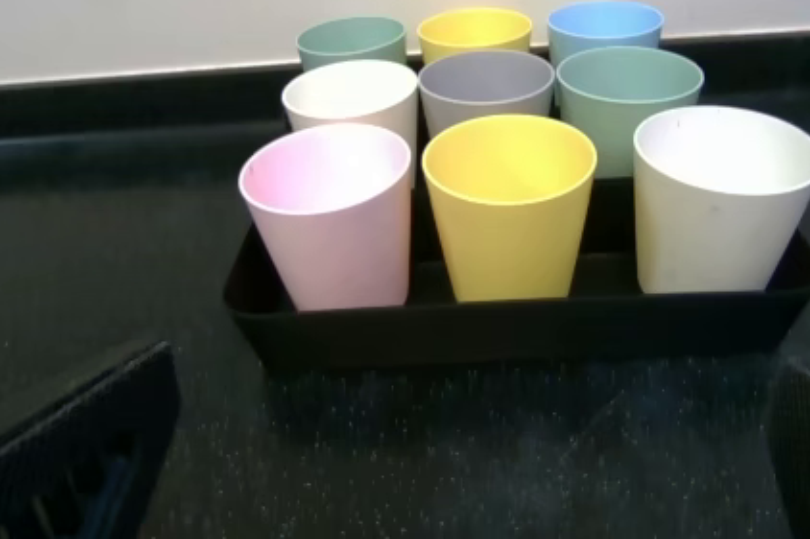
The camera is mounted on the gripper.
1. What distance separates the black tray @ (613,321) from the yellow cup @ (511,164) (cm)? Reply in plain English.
The black tray @ (613,321) and the yellow cup @ (511,164) are 8.6 cm apart.
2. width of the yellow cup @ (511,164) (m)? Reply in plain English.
The real-world width of the yellow cup @ (511,164) is close to 0.061 m.
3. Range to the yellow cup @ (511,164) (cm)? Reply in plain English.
Along the camera's viewing axis, the yellow cup @ (511,164) is 29.9 cm out.
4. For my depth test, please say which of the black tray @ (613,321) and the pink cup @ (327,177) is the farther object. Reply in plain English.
Seen from the camera, of the black tray @ (613,321) and the pink cup @ (327,177) the further one is the pink cup.
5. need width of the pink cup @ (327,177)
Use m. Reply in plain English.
The width across the pink cup @ (327,177) works out to 0.065 m.
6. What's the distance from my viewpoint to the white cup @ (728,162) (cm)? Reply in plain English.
Measured from the camera, the white cup @ (728,162) is 28.6 cm away.
